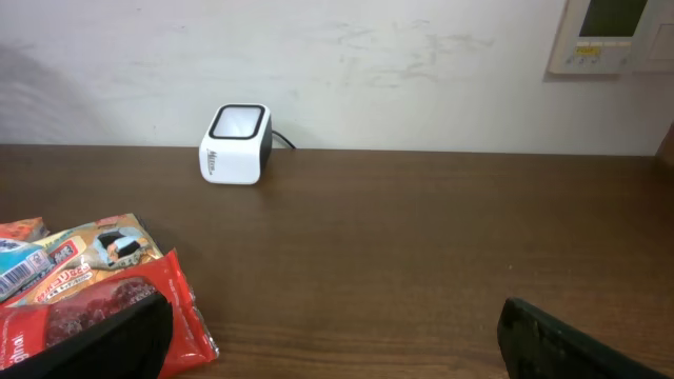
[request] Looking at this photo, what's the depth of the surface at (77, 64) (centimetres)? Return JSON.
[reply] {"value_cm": 57.8}
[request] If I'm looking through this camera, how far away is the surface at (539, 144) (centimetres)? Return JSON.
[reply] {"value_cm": 62.9}
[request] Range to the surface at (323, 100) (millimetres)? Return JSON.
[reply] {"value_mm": 599}
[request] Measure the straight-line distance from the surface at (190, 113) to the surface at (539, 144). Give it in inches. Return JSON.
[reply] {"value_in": 25.4}
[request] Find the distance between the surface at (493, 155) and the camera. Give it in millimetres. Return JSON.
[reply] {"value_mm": 616}
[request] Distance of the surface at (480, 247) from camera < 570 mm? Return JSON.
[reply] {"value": true}
